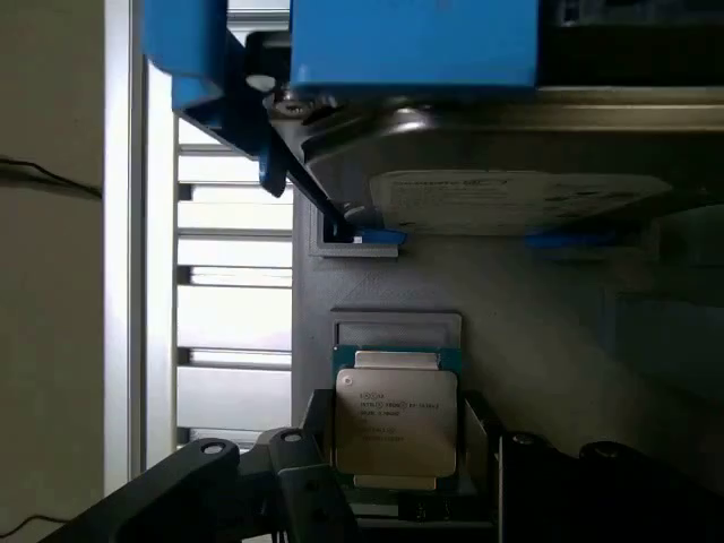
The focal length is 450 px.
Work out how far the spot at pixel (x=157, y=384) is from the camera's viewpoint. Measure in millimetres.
approximately 212mm

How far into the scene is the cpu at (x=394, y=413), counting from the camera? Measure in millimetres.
approximately 138mm

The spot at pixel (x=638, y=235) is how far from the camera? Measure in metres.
approximately 0.157m

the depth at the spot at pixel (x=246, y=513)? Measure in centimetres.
approximately 9.7cm

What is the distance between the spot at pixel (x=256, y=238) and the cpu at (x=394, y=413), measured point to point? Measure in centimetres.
approximately 10.9cm

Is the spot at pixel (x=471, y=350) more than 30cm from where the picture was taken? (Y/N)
N

